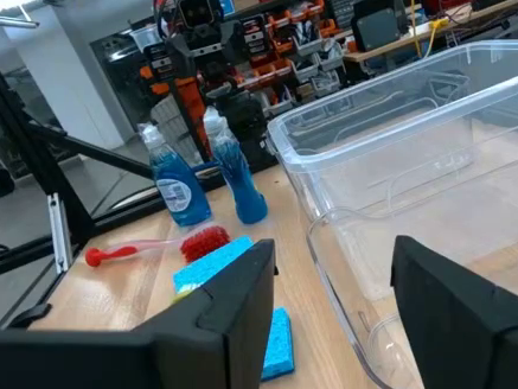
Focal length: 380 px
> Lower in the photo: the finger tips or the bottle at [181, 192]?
The finger tips
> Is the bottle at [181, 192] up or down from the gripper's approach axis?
Down
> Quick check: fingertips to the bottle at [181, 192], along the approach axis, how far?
362 mm
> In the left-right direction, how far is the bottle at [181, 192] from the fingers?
Left: 154 mm
